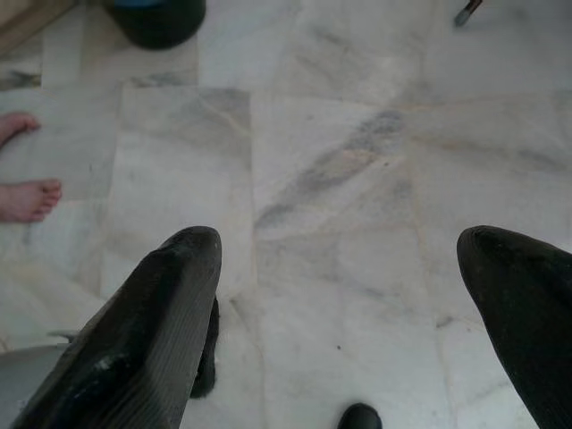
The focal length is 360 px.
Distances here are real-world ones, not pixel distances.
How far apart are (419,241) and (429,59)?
0.447 metres

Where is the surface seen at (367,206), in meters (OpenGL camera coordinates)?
(0.167, 0.008, -0.718)

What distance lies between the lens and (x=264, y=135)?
2.623 feet

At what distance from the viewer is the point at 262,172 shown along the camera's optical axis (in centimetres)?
77.1

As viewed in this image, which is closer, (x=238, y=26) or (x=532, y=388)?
(x=532, y=388)

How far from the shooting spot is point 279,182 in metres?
0.759

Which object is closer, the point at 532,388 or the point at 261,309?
the point at 532,388

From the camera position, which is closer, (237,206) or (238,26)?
(237,206)

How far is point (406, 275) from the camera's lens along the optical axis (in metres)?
0.667

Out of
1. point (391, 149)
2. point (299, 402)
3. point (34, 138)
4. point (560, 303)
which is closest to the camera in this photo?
point (560, 303)

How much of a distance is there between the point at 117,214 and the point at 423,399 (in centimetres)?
70.0

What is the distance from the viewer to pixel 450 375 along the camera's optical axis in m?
0.608

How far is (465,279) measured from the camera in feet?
0.328

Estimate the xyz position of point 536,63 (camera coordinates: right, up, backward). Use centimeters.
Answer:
(59.4, 34.4, -84.5)

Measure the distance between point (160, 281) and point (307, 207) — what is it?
0.672 m

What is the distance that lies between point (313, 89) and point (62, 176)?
61.7 centimetres

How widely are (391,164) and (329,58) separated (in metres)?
0.303

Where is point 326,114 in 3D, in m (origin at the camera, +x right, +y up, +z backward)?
(0.095, 0.210, -0.797)

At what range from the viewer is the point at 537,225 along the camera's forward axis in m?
0.689

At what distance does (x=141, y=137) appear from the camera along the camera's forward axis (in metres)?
0.849

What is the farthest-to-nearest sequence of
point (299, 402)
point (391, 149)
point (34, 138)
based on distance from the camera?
point (34, 138) → point (391, 149) → point (299, 402)

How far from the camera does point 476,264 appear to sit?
91mm

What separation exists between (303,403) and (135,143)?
65.7 cm
